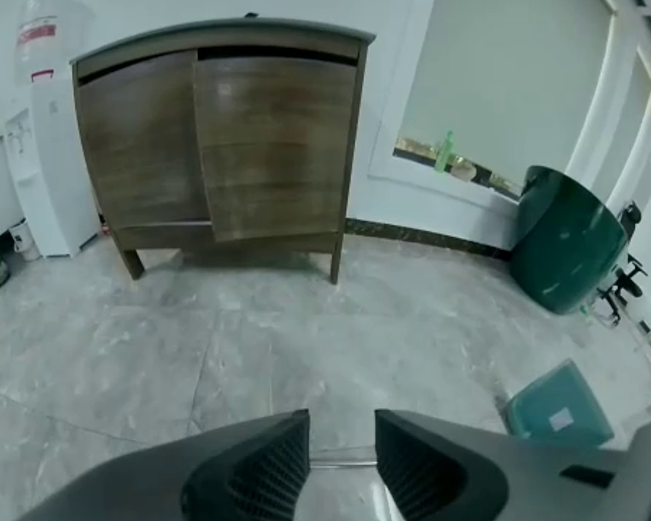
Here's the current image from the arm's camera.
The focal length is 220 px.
depth of the point at (368, 178)
Tell me briefly.
1.10 m or so.
which is nearer, the point at (287, 264) or the point at (227, 352)
Answer in a sentence.
The point at (227, 352) is closer to the camera.
Distance, the point at (518, 413) to the point at (189, 179)? Tell me briefly.
Close to 1.15 m.
What distance separates the point at (456, 117) from the camera? Answer in a sentence.
I'd estimate 1.07 m.
Distance of the point at (426, 166) from the lens? Tell me briefly.
1.14 m, roughly.
how far the point at (368, 178) from the point at (426, 166)
Tell me briefly.
approx 0.36 m
camera to the point at (518, 413) distance pls
Tell me briefly.
About 0.38 m from the camera.
